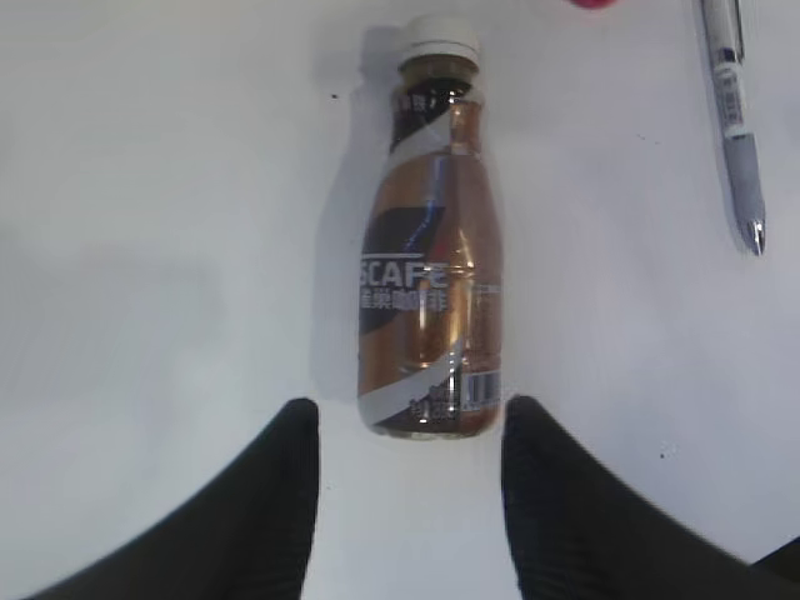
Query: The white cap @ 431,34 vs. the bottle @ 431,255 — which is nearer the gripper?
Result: bottle
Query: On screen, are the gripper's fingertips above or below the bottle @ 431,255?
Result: below
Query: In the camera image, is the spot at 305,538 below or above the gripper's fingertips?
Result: below
